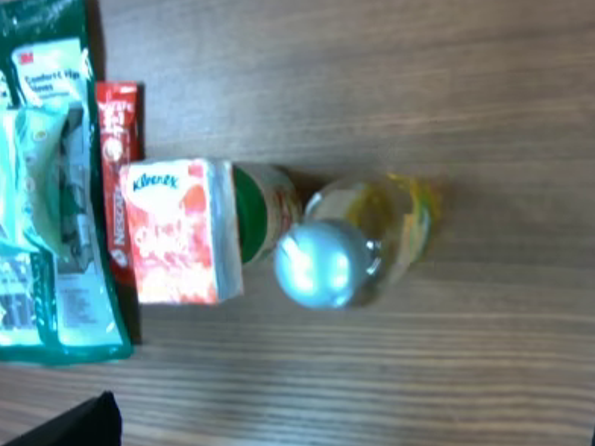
forward end effector travel left to the red carton at pixel <179, 231> (centimeters):
15
L/R of the red carton at pixel <179, 231> w.r.t. gripper:
left
